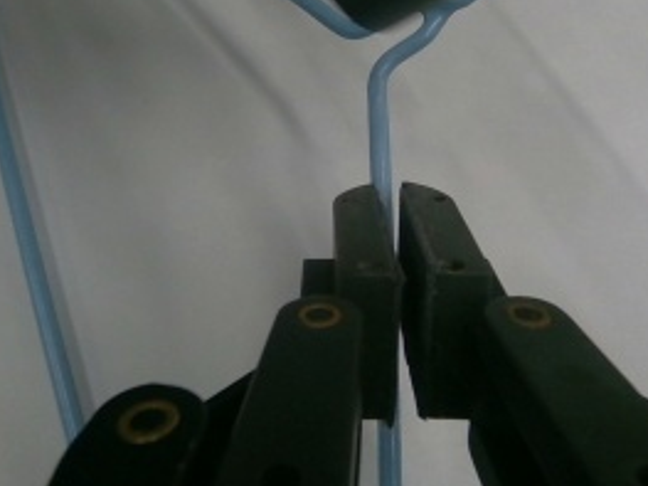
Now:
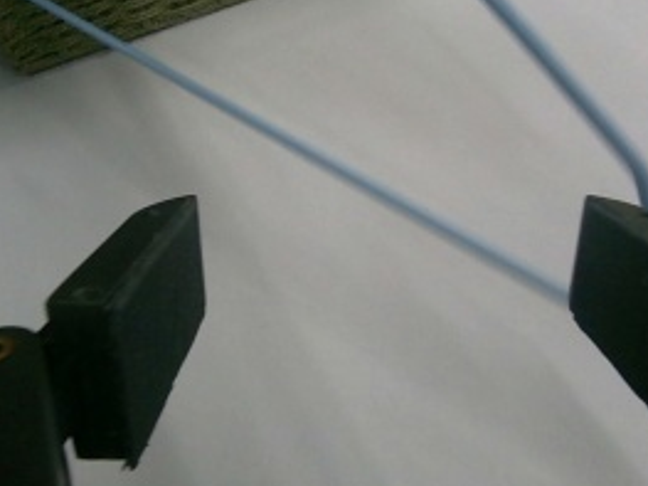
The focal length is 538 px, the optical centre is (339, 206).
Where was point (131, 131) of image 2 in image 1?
out of view
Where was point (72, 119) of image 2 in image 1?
out of view
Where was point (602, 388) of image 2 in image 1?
out of view
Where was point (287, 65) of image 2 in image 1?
out of view
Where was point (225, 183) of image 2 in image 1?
out of view
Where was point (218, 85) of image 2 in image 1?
out of view
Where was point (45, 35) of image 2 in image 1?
out of view
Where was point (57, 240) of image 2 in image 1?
out of view
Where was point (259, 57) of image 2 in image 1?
out of view
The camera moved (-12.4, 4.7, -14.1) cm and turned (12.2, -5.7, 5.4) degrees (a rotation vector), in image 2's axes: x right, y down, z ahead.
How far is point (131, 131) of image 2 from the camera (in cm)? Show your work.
Same point in image 1: out of view, so can't triangulate
Depth ~ 32.1 cm
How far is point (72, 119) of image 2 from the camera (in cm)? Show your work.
Same point in image 1: out of view, so can't triangulate
Depth ~ 32.9 cm
